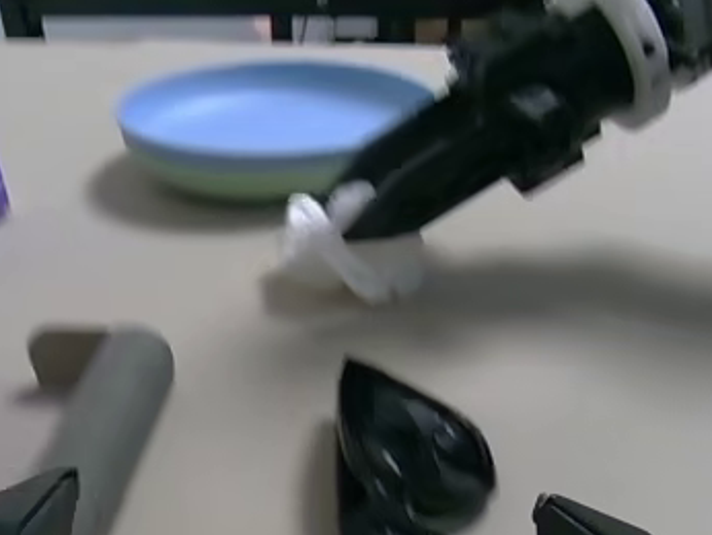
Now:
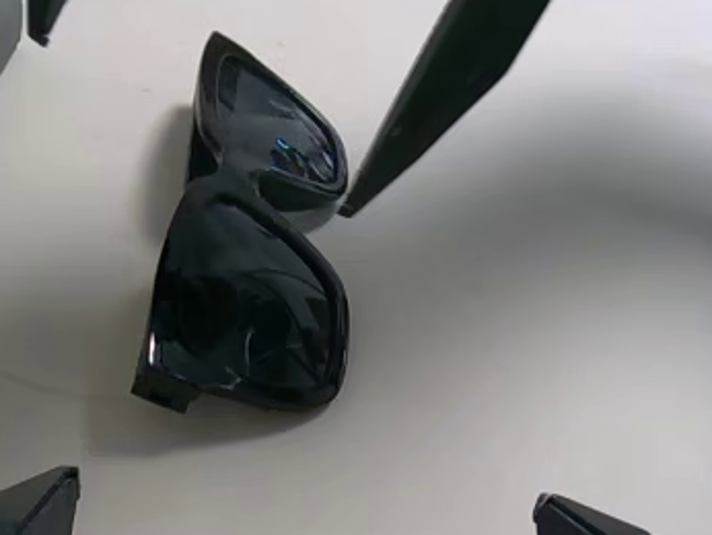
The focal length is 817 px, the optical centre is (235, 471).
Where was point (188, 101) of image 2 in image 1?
[331, 418]
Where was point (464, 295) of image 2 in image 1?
out of view
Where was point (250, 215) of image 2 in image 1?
out of view
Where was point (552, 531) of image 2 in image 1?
on the gripper
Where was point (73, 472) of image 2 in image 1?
on the gripper
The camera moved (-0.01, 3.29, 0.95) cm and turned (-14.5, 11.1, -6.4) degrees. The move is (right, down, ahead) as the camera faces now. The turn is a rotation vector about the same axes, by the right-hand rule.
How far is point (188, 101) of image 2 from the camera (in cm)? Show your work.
Same point in image 1: (331, 418)
Lens distortion: small
With the camera's turn undone = (331, 418) rotated by (14.5, -11.1, 6.4) degrees = (190, 206)
Parallax in y = 206 − 101 = 105 px
Pixels from centre = 206 − 471 = -265 px
Depth = (focal length × move down − pixels from centre × move ahead) / parallax = (817 × 3.29 − (-265) × 0.95) / 105 = (2687.93 − (-251.75)) / 105 = 2939.68 / 105 = 28.0 cm
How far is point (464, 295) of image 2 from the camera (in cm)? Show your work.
Same point in image 1: out of view, so can't triangulate
Depth ≈ 24.4 cm
